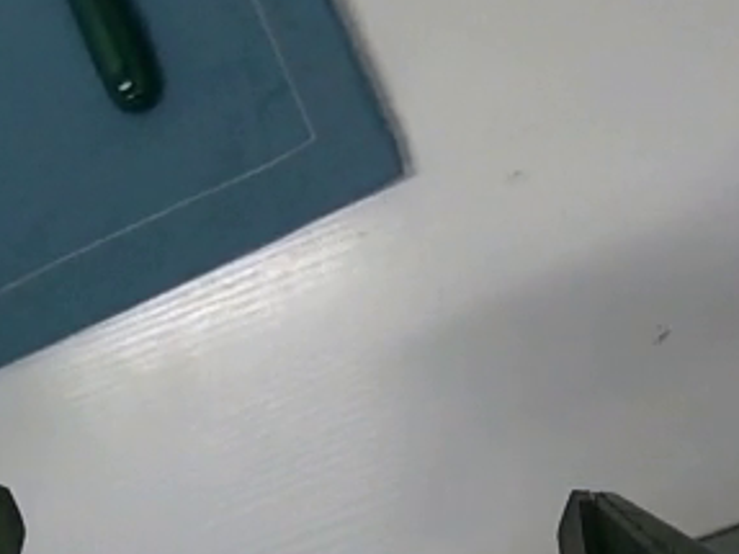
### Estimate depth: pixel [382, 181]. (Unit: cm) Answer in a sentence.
Seen from the camera, pixel [382, 181] lies at a depth of 29.9 cm.

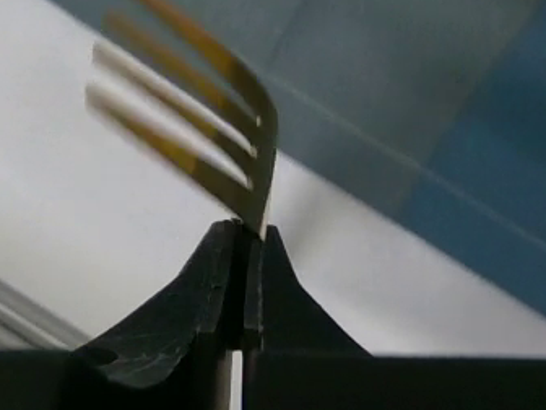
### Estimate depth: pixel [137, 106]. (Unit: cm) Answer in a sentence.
Seen from the camera, pixel [137, 106] lies at a depth of 22.4 cm.

